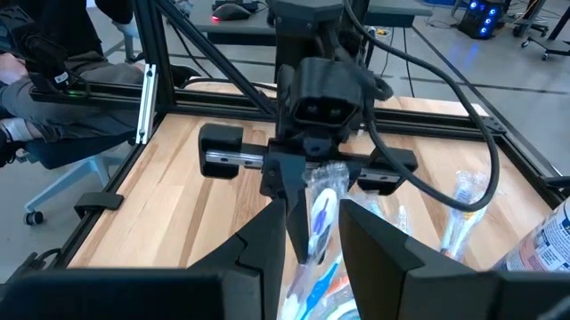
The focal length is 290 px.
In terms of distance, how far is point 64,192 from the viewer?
56.25 inches

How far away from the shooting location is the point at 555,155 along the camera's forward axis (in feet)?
7.180

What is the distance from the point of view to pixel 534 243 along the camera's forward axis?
29.3 centimetres

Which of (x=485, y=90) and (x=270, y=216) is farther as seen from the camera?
(x=485, y=90)

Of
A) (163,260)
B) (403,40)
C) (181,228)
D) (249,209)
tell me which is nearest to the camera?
(163,260)

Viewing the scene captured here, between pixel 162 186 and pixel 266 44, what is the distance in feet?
2.073

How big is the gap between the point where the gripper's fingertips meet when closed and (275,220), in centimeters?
2.8

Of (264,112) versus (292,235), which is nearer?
(292,235)

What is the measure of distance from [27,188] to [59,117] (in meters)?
0.841

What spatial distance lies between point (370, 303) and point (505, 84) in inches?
153.58

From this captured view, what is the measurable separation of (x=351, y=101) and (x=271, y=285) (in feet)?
0.511

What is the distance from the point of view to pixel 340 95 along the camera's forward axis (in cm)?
20.0

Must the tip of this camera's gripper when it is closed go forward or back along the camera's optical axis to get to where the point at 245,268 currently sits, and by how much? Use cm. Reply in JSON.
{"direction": "back", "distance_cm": 5.0}

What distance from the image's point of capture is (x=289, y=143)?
9.35 inches

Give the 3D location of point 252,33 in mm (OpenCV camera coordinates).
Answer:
(-99, -391, 881)

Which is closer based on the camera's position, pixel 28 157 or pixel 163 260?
pixel 163 260

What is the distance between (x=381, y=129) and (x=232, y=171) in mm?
454

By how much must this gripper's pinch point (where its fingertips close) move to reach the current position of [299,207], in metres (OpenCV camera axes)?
(0.000, 0.016, 0.103)

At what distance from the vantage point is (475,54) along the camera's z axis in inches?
145.97

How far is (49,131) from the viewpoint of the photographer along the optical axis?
0.945 metres

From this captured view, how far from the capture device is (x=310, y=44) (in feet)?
0.804

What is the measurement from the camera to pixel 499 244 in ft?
1.405

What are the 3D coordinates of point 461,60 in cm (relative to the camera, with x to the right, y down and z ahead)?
(216.7, -122.4, 350.8)

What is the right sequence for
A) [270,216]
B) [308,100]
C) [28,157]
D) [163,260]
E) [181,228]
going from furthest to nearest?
[28,157] > [181,228] > [163,260] > [308,100] > [270,216]

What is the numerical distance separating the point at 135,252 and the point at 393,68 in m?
3.354

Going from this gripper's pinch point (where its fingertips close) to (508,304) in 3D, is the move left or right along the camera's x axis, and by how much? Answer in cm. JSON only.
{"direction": "right", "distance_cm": 1.7}

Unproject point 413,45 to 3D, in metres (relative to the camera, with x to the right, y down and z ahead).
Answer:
(1.657, -1.480, 3.691)
